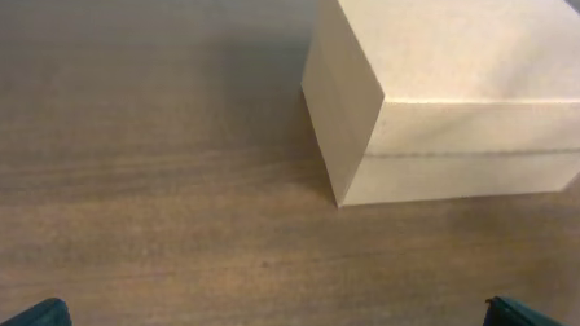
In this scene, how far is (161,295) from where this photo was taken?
0.233 meters

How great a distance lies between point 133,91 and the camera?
0.336 m

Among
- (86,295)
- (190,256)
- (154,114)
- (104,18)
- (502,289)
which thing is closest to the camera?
(86,295)

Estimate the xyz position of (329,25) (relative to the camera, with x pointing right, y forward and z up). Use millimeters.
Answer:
(27, 293, 95)

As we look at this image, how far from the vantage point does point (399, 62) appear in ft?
0.781

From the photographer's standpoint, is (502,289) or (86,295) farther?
(502,289)

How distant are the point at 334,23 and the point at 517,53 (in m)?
0.117

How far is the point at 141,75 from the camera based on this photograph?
350 millimetres

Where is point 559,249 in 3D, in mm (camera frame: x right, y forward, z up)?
(195, 303, -62)

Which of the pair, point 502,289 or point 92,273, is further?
point 502,289

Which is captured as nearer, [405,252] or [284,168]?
[405,252]

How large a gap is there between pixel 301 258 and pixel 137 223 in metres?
0.104

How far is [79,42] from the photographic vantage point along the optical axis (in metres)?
0.366

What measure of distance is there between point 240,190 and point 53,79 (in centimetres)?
18.0

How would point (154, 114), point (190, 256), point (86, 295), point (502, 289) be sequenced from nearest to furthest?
point (86, 295) < point (190, 256) < point (502, 289) < point (154, 114)

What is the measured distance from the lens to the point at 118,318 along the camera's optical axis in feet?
0.725

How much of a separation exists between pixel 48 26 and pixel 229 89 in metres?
0.177

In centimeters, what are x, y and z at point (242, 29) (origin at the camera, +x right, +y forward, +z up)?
(-4.7, 41.9, 13.3)

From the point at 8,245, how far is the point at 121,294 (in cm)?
7.3

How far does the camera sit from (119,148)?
296 millimetres

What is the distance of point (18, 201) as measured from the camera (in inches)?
10.07

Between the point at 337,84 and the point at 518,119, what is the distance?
11.1cm

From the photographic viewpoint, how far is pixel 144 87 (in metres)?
0.341
